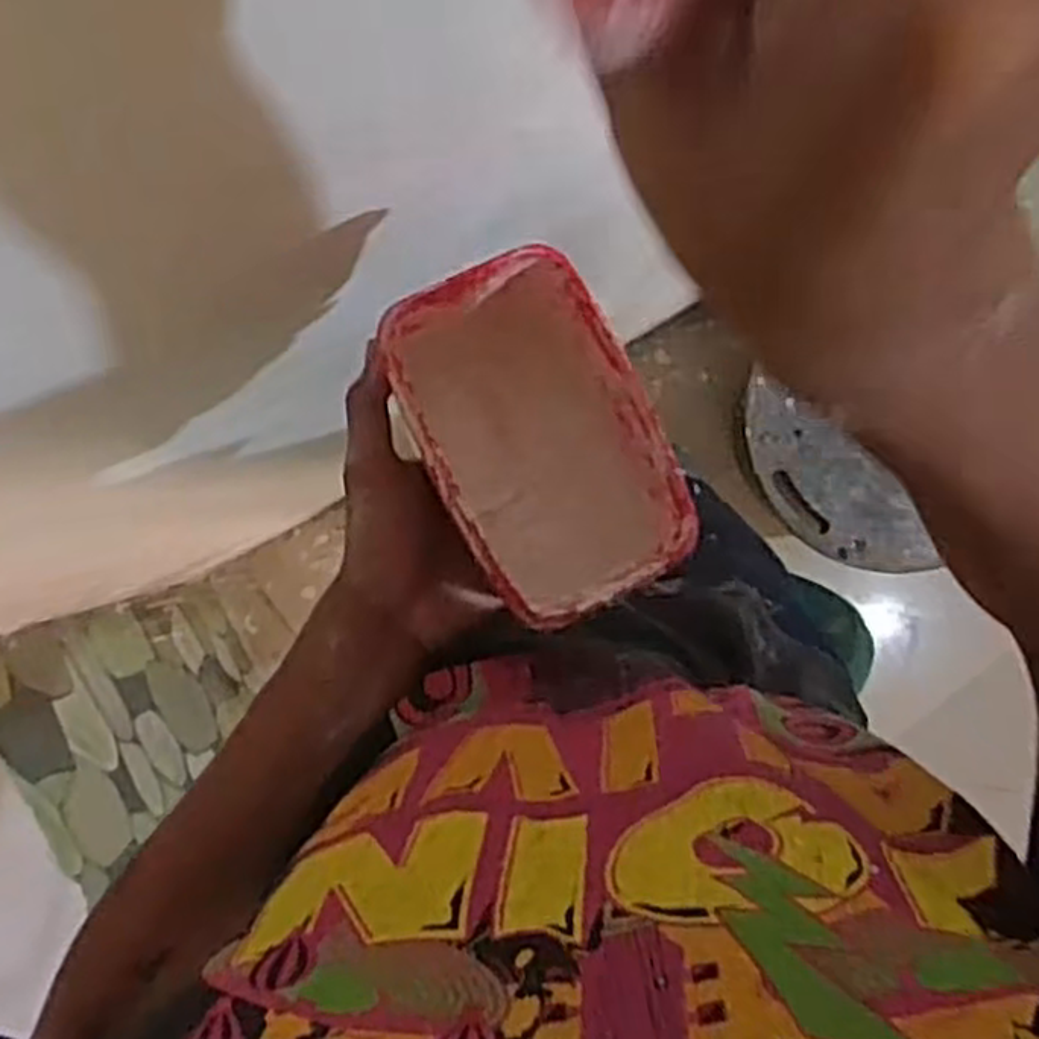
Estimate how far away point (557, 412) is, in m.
0.48
